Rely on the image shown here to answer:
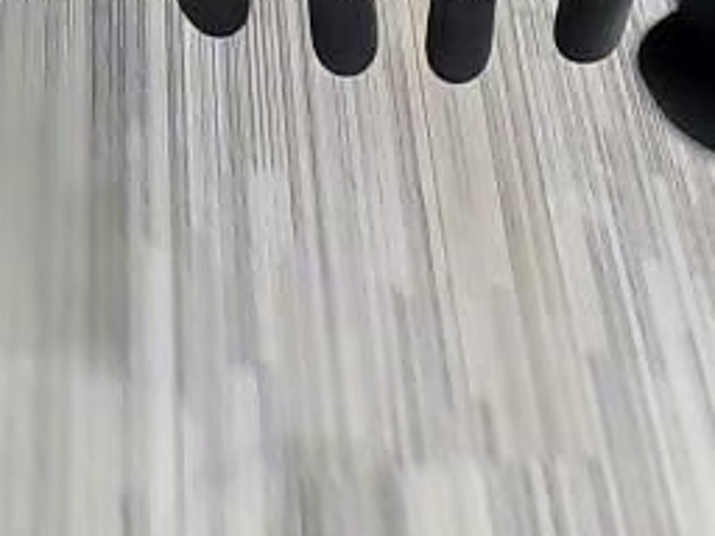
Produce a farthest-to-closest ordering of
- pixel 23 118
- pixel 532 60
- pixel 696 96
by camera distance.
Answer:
pixel 532 60, pixel 23 118, pixel 696 96

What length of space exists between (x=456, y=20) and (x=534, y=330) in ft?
2.166

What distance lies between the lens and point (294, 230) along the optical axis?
724mm

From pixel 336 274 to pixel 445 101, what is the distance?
0.231 m

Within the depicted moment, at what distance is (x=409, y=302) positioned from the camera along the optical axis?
753 mm

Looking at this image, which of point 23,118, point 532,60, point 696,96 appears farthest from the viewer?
point 532,60

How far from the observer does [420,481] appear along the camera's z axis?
0.708 m

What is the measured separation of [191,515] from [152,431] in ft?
0.203

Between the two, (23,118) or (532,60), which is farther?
(532,60)

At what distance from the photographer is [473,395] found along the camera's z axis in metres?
0.755

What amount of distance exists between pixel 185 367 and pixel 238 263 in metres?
0.091

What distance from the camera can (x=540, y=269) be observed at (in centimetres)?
83.3

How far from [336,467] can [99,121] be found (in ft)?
1.046

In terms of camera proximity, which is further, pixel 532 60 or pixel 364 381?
pixel 532 60

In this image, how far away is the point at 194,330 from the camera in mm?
661

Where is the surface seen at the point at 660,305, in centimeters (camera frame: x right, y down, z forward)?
(31.5, 3.9, 89.2)

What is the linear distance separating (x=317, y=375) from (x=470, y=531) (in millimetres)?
176

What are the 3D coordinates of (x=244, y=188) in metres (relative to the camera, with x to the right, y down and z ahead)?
(-0.091, -0.066, 0.716)

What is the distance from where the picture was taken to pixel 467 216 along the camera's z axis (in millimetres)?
813

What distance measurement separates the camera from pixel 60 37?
68.4 cm

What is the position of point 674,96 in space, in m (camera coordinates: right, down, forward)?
(0.027, -0.014, 0.070)

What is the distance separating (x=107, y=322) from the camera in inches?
24.95
